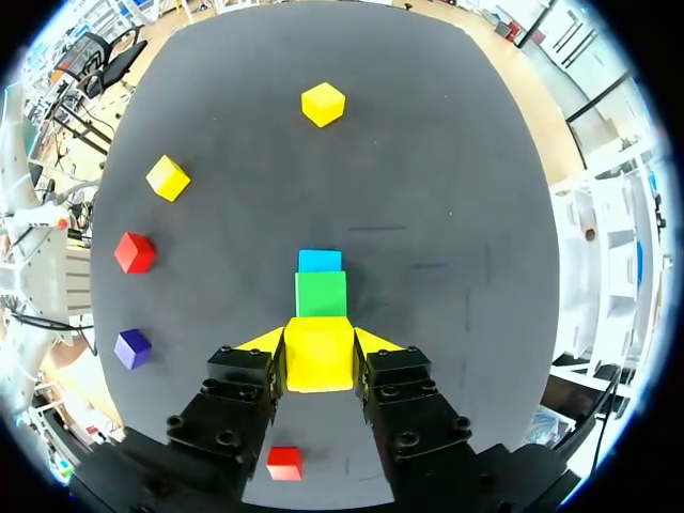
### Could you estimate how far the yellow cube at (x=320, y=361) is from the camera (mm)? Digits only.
94

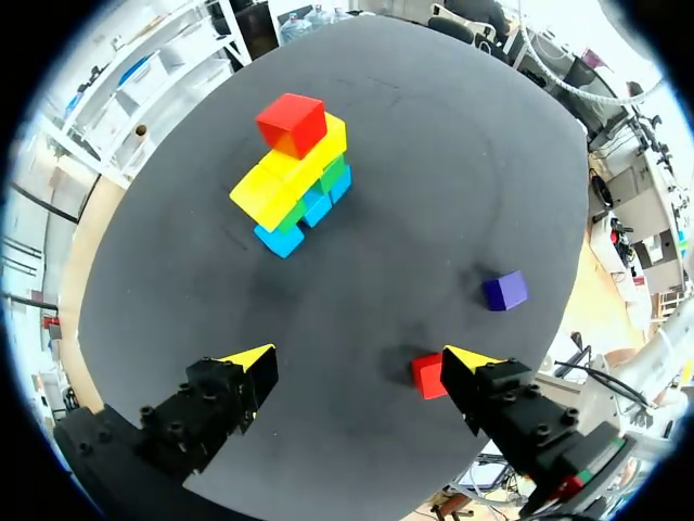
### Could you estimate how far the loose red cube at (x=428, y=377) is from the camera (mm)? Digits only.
160

